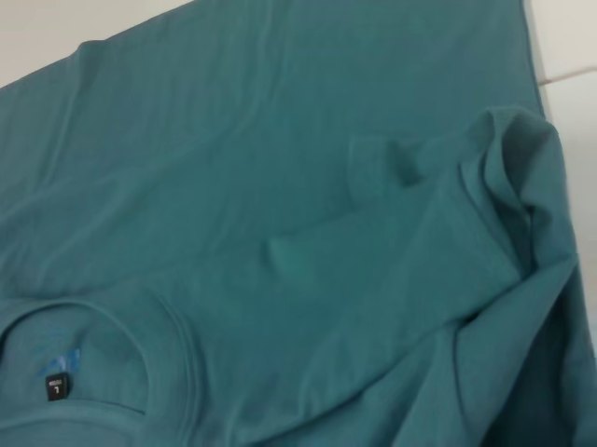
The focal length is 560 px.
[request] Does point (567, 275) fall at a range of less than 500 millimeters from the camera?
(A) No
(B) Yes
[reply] B
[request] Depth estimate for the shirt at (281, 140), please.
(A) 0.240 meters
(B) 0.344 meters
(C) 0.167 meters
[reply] B
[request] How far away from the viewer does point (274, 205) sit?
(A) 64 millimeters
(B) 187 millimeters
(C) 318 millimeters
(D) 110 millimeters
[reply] C
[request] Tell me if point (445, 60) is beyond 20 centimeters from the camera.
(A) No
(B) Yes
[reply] B
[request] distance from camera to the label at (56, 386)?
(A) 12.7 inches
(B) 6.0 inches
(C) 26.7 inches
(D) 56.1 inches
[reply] A
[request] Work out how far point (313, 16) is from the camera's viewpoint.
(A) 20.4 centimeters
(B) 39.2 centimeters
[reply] B
